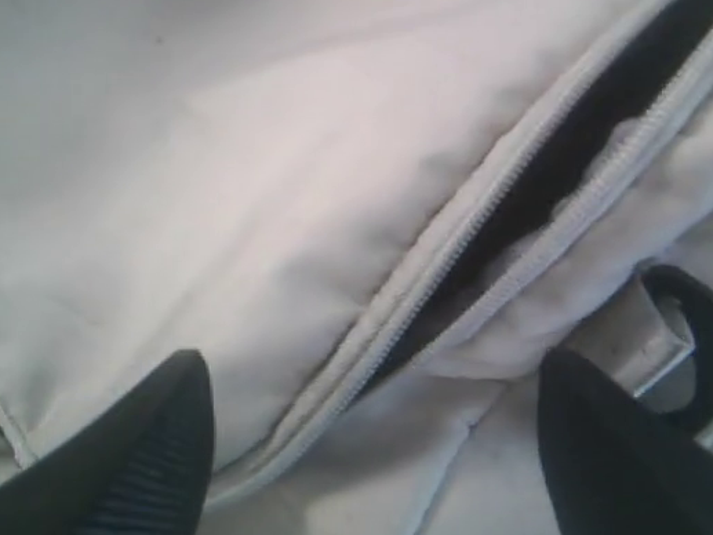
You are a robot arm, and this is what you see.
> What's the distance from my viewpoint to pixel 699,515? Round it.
3 in.
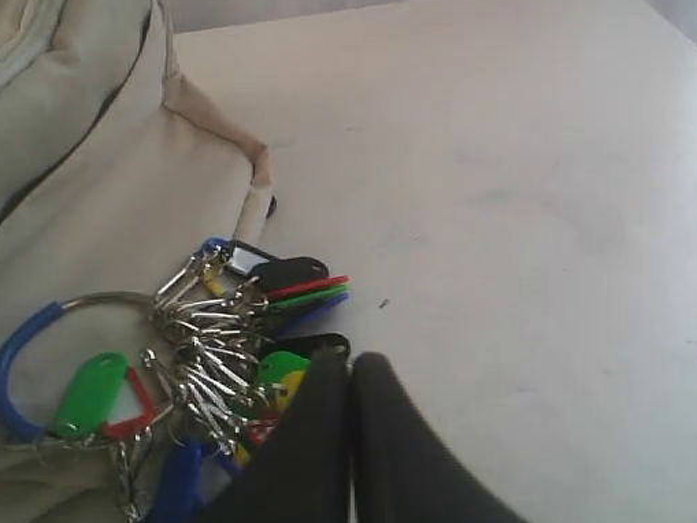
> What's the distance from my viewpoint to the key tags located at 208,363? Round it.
12 in.
